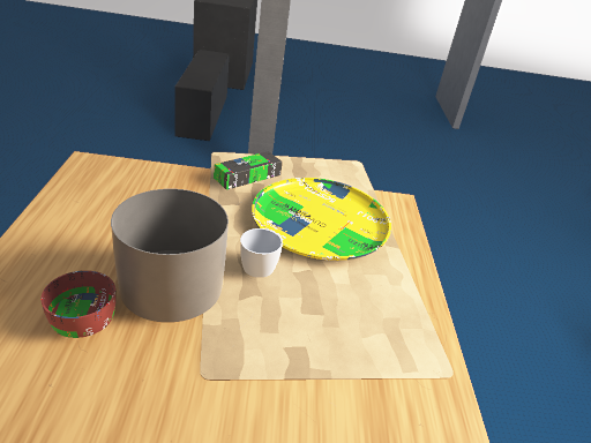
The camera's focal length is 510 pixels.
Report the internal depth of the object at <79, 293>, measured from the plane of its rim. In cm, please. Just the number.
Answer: 2.7
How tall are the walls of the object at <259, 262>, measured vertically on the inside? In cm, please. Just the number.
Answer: 3.6
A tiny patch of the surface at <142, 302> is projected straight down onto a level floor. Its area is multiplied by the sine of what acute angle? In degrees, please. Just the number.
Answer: 3
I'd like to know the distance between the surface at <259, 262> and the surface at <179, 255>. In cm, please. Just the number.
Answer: 12.3
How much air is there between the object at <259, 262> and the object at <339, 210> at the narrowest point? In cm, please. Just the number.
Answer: 1.7
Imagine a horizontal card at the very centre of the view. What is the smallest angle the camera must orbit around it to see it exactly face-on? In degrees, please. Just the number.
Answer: 55
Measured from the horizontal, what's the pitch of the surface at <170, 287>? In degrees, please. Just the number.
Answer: 89
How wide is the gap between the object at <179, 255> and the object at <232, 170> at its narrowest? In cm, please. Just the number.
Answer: 15.6
